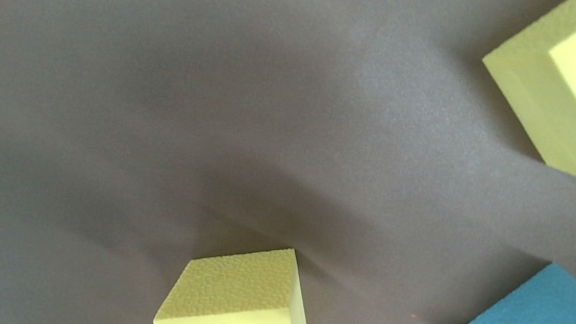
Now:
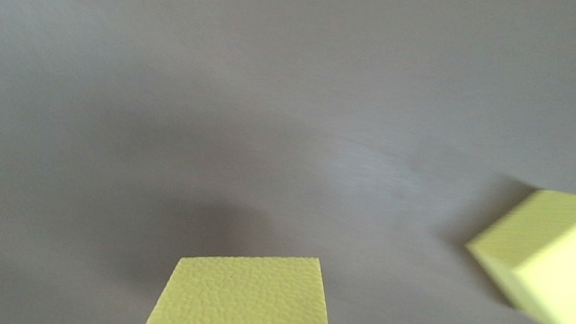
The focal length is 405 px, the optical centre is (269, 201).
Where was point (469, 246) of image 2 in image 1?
[486, 60]
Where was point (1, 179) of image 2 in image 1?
out of view
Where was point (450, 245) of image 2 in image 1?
[453, 57]
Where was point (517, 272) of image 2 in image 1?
[549, 52]
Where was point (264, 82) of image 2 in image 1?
out of view
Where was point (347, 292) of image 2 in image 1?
[298, 120]
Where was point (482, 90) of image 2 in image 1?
out of view
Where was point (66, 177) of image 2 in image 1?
out of view
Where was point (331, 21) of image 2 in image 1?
out of view
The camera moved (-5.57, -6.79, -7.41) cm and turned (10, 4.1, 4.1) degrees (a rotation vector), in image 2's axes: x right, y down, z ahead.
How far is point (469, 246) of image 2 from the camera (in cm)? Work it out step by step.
Match in image 1: (486, 60)
Lens distortion: small
Corrected for the turn = (486, 60) rotated by (-10, -4.1, -4.1) degrees = (434, 126)
Disparity in y = 126 - 246 = -120 px
Pixels from centre = 126 - 201 = -75 px
Depth = (focal length * move down - pixels from centre * move ahead) / disparity = (405 * (-6.79) - (-75) * (-7.41)) / (-120) = (-2749.95 - 555.75) / (-120) = -3305.7 / (-120) = 27.5 cm
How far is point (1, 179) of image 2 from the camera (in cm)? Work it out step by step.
Match in image 1: out of view, so can't triangulate
Depth by eye: about 28.0 cm
